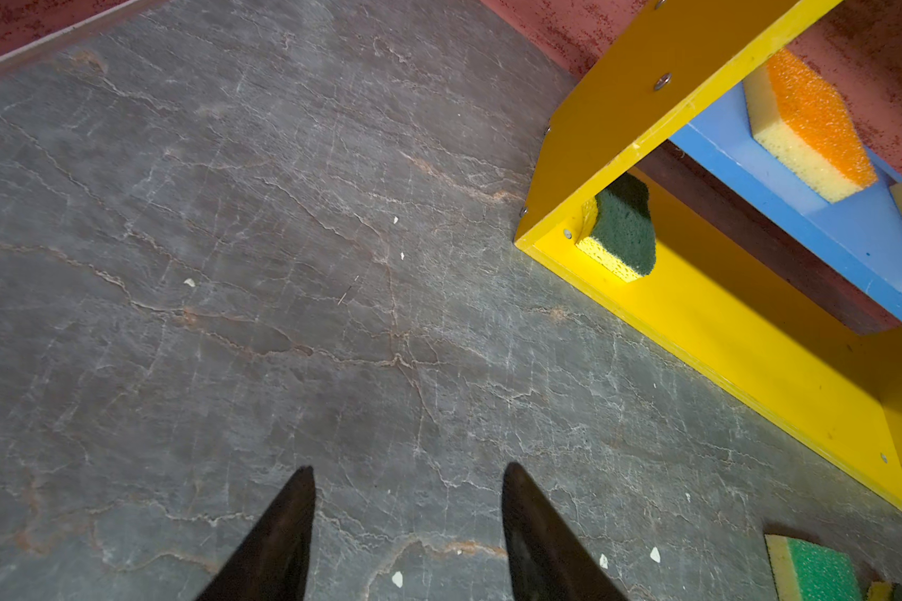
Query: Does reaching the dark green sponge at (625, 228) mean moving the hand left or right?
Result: Right.
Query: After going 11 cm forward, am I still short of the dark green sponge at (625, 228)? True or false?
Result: True.
